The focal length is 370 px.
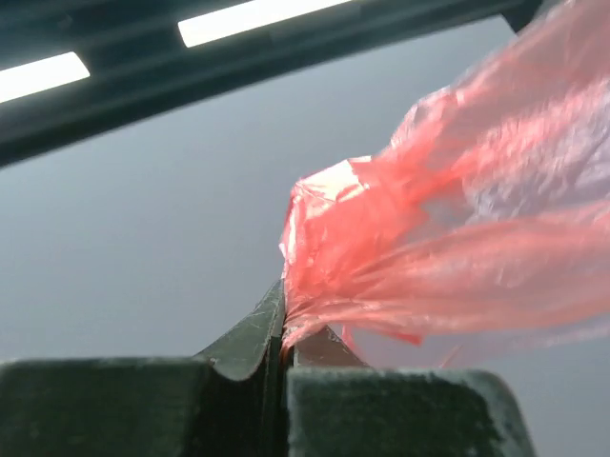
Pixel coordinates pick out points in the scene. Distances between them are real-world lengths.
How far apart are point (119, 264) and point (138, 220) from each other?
0.07 m

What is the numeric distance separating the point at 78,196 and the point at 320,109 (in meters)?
0.41

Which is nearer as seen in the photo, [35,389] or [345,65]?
[35,389]

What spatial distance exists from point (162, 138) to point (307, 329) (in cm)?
59.1

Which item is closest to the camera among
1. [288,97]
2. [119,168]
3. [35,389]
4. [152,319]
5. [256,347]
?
[35,389]

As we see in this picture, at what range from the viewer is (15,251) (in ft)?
1.80

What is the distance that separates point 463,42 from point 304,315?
2.396ft

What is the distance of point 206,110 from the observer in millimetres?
621

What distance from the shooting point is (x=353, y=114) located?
626 millimetres

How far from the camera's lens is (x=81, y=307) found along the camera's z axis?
53.1 cm

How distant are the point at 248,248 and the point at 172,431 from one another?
0.52 metres

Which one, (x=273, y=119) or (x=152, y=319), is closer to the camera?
(x=152, y=319)

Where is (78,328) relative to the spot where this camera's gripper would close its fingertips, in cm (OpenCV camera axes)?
(-32.1, 11.4, 37.3)

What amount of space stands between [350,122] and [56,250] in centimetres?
49.9

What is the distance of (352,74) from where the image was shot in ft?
2.15

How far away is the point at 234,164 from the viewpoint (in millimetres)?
593

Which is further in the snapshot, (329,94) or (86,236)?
(329,94)

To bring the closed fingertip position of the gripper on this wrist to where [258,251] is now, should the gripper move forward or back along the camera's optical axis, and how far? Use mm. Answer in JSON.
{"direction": "forward", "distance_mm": 396}

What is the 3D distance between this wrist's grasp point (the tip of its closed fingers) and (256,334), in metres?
0.06

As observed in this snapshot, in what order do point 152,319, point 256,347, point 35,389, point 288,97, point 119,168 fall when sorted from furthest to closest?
point 288,97 > point 119,168 > point 152,319 > point 256,347 > point 35,389

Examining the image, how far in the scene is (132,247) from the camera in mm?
555

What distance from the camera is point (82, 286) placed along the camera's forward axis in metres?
0.54

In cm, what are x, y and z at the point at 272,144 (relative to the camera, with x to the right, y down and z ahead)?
(-6.3, -14.2, 60.3)

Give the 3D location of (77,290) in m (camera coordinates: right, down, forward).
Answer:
(-0.341, 0.087, 0.537)

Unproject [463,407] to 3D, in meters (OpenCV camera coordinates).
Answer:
(0.013, 0.015, 0.032)

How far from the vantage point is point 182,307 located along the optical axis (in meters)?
0.53

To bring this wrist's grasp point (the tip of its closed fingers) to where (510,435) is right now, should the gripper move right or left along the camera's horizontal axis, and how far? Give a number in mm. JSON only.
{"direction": "right", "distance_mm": 25}
